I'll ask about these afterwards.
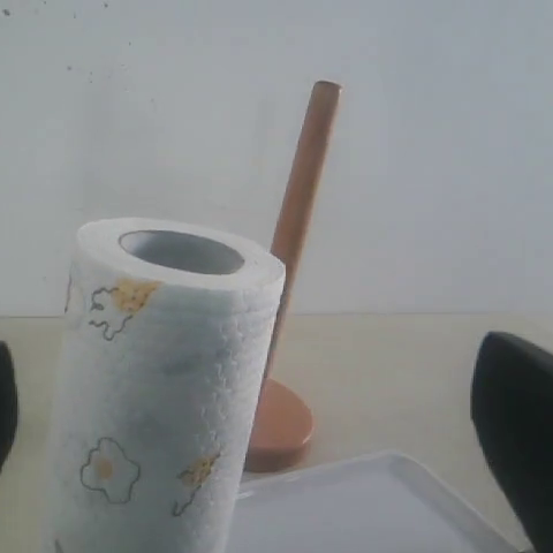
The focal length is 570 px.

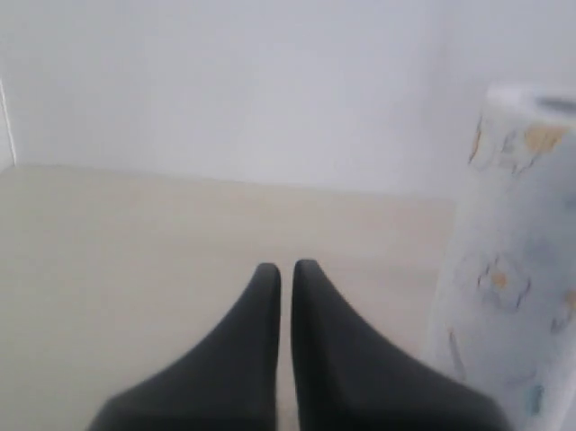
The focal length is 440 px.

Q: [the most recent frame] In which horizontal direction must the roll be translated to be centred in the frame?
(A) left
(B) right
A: (A) left
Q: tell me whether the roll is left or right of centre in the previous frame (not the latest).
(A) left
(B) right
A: (A) left
